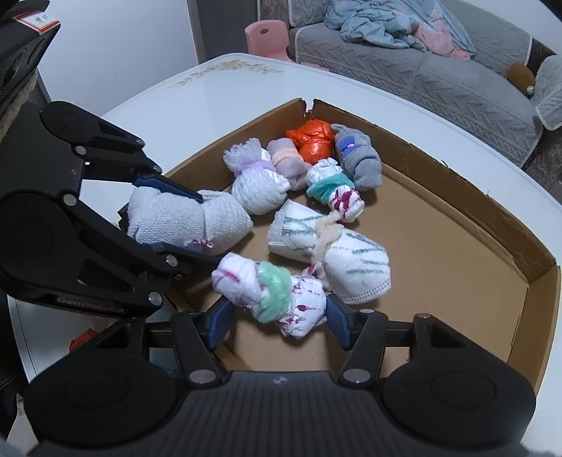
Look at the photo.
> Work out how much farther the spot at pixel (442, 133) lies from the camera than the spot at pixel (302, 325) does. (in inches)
Estimated 6.9 inches.
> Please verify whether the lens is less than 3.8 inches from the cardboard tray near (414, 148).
nope
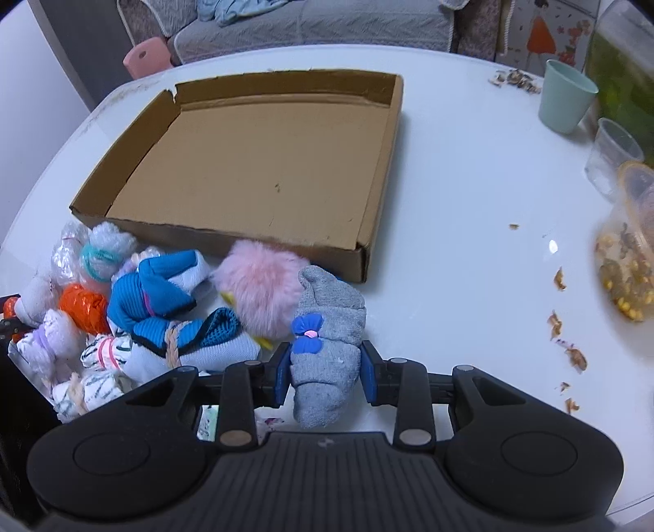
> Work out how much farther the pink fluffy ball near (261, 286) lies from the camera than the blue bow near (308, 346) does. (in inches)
Estimated 1.7 inches.
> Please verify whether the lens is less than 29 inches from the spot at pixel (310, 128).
yep
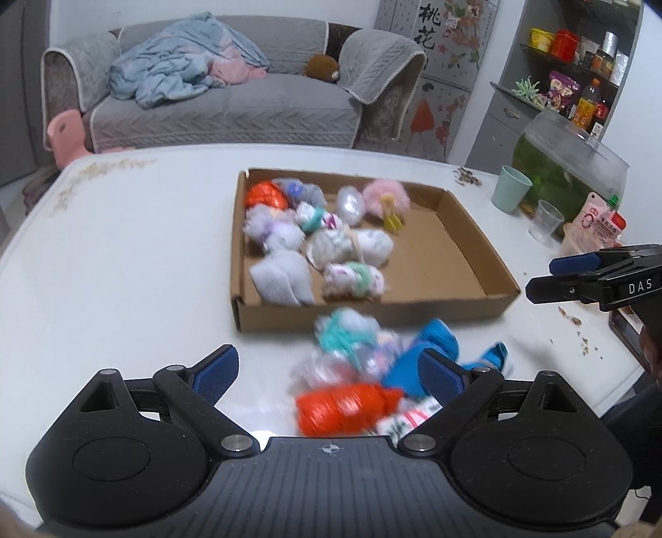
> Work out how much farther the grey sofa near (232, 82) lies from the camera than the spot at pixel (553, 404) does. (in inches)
Estimated 41.4 inches.
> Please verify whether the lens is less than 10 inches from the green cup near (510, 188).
nope
